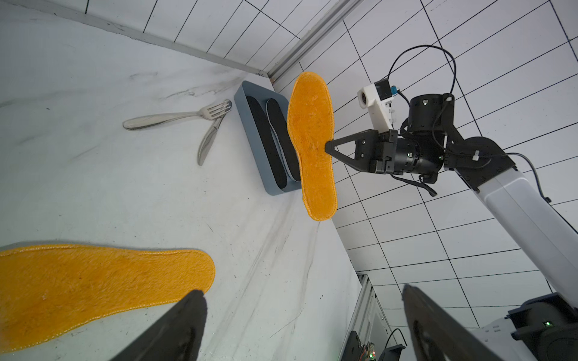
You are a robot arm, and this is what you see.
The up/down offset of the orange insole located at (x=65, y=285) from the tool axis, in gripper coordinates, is 8.4 cm down.
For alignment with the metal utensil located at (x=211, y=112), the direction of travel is left.
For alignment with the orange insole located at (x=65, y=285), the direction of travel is left.
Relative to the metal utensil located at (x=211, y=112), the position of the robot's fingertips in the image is lower.
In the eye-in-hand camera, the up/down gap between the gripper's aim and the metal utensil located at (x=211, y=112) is 1.9 cm up.
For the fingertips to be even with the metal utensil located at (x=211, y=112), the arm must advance 36.9 cm.
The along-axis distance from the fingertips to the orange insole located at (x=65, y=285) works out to 7.1 cm.
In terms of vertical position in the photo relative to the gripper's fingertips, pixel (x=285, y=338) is further down.
